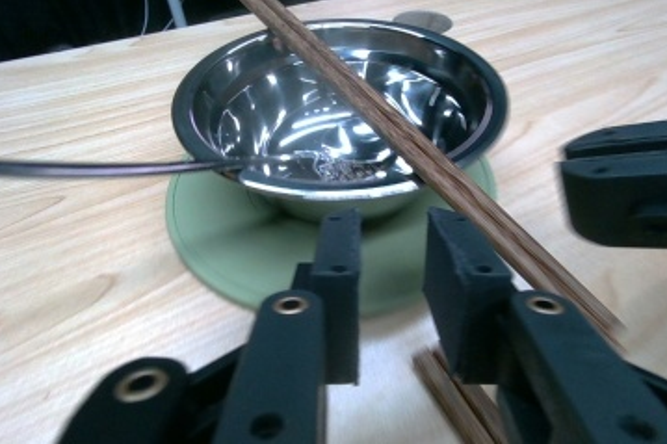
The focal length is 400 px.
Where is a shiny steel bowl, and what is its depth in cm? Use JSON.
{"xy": [255, 108], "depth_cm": 20.0}
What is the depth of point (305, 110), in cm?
21.3
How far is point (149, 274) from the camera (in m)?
0.169
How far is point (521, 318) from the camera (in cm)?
6.5
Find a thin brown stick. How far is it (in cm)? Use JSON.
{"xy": [515, 244], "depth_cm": 9.0}
